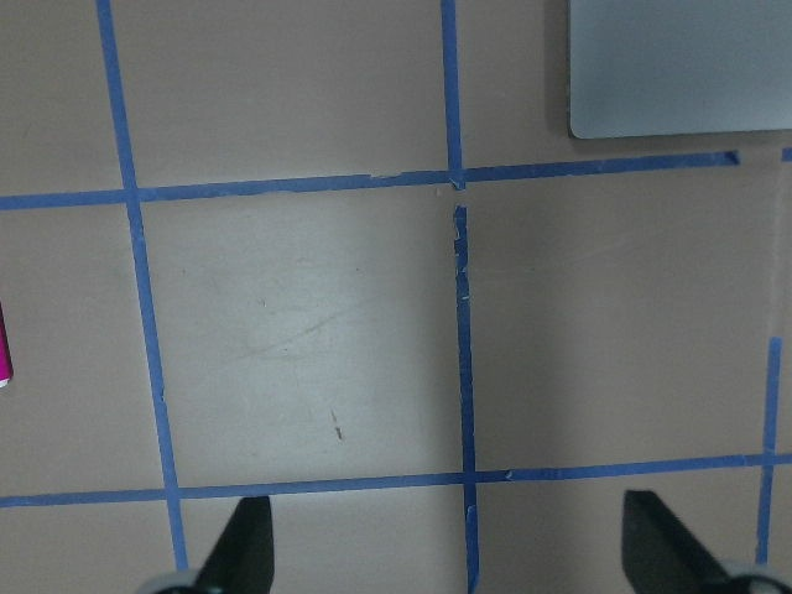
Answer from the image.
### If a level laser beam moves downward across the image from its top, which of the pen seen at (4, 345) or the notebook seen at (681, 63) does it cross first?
The notebook.

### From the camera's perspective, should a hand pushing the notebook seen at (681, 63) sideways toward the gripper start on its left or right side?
Right.

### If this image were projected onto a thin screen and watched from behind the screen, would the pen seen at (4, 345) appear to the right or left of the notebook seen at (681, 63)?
Right.

